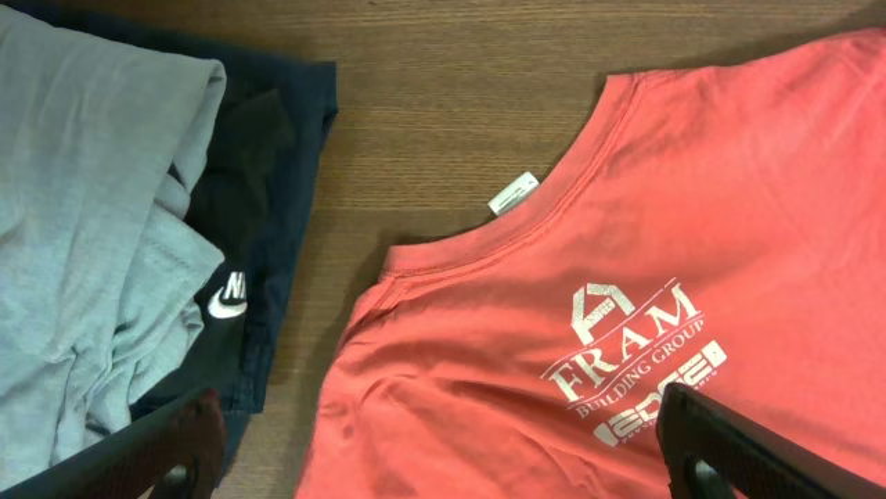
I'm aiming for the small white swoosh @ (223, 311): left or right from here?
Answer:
Left
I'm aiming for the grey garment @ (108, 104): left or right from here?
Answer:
Left
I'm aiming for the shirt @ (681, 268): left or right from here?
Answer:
Right
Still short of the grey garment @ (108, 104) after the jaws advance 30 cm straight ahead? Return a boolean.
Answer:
False
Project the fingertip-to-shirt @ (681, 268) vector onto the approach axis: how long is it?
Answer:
Around 17.6 cm
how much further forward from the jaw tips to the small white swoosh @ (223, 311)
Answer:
Around 12.6 cm
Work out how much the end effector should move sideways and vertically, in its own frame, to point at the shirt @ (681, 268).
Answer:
Right: 15.0 cm / down: 6.1 cm
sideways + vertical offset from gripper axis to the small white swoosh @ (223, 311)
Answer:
Left: 11.5 cm / down: 6.0 cm
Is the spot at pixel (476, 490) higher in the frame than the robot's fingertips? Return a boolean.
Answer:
False
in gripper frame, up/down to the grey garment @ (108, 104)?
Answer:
Up: 4.3 cm
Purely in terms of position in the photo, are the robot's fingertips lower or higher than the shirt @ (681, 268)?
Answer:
Lower
